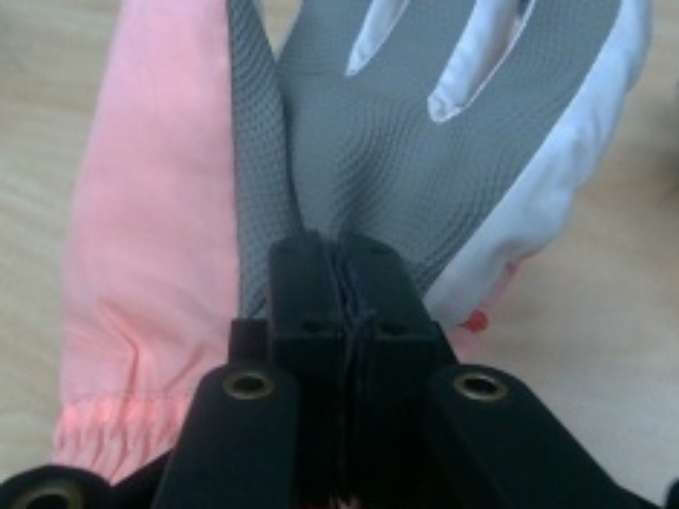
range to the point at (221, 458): 0.059 m.
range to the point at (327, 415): 0.080 m.
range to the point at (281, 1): 0.313 m.
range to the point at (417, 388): 0.078 m.
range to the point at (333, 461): 0.082 m.
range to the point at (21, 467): 0.199 m.
